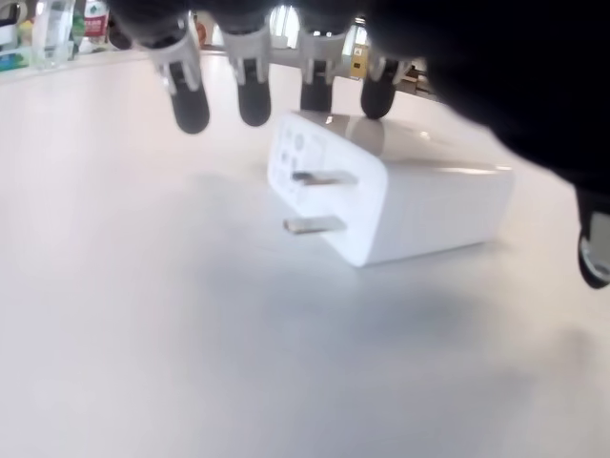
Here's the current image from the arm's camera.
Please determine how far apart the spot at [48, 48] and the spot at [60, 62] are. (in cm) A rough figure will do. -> 3
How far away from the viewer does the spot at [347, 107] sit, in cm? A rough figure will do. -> 40
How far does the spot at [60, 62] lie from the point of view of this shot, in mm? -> 415
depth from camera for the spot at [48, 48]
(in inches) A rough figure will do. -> 15
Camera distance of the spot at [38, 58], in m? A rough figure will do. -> 0.38
